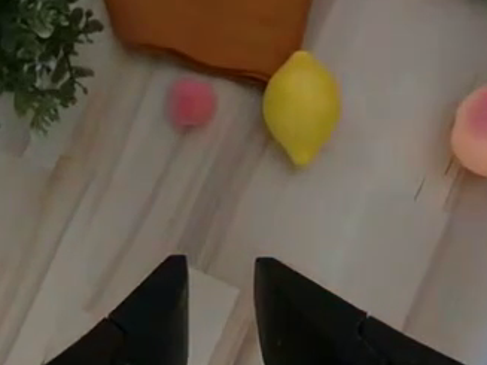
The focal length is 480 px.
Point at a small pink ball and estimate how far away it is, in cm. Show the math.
Position in the image: (191, 102)
Edges: (191, 76), (191, 128)
Size in pixels = 128 - 76 = 52 px
Real size ~ 3.1 cm
Distance = focal length * real size / size in pixels = 480 * 3.1 / 52 = 28.6 cm
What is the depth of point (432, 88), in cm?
29.1
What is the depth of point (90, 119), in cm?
31.2
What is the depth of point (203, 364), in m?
0.287
